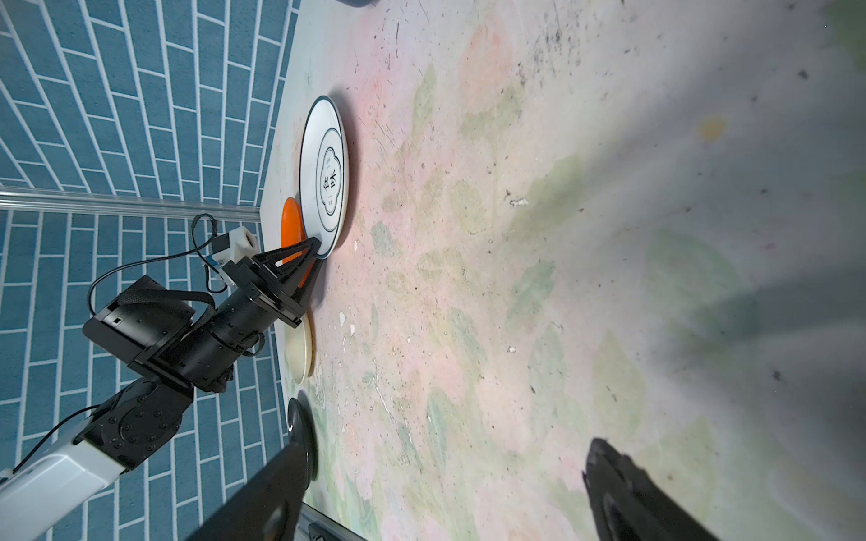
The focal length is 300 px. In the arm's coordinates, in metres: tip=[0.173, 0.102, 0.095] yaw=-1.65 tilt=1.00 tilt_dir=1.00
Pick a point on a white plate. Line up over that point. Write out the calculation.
White plate: pixel (323, 175)
Going straight down, the gripper lands at: (583, 388)
Error right in the image ≈ -0.350 m
Error up in the image ≈ 0.166 m
Image right, in the arm's axes = (cos(yaw), sin(yaw)) = (cos(-1.65), sin(-1.65)) = (-0.079, -0.997)
Image up, in the arm's axes = (-sin(yaw), cos(yaw)) = (0.997, -0.079)
Move = error right · image right + error up · image up = -0.350 · (-0.079, -0.997) + 0.166 · (0.997, -0.079) = (0.193, 0.336) m
Target = tip + move = (0.173, 0.102) + (0.193, 0.336) = (0.366, 0.438) m
Distance to move = √(0.193² + 0.336²) = 0.387 m
Lined up before moving (within 0.02 m)? 0.387 ≥ 0.02, so no
